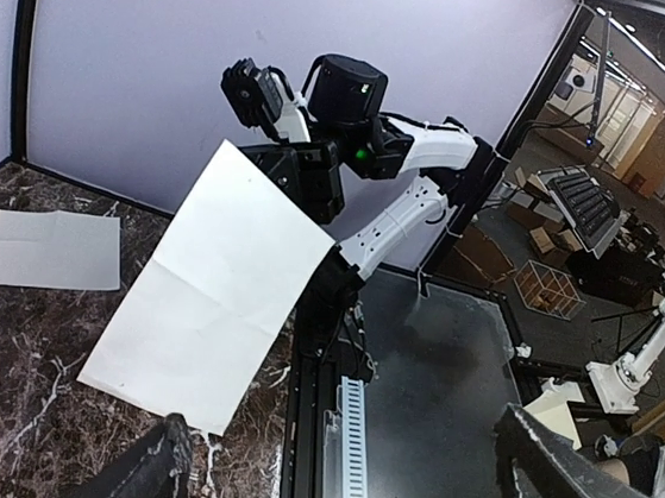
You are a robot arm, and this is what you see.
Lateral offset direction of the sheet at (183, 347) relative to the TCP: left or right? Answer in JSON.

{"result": "left"}

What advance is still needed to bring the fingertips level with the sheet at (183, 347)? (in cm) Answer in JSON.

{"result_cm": 13.2}

